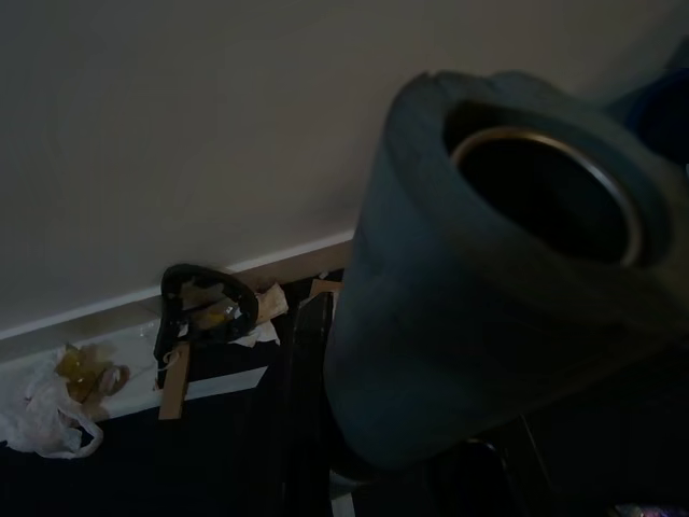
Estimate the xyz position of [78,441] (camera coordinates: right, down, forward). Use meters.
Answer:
(-0.407, 0.278, 0.661)

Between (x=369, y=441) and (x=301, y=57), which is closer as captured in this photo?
(x=369, y=441)

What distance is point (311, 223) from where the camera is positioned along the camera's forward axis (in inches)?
24.17

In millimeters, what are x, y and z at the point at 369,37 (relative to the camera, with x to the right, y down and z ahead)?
(20, -197, 390)

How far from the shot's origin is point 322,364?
0.068 m

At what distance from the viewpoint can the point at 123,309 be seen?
2.267 feet

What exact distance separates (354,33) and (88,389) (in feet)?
2.155

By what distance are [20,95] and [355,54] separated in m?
0.292

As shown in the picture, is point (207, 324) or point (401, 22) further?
point (207, 324)

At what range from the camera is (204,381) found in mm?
675

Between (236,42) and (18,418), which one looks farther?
(18,418)

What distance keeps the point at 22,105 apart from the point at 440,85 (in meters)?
0.451

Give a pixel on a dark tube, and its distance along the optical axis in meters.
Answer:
(506, 270), 0.043 meters

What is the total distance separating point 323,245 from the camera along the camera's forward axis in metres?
0.656

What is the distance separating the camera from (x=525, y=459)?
0.213 ft

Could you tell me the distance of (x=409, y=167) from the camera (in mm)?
50

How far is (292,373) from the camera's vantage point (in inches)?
2.65

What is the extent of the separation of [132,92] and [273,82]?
126 millimetres
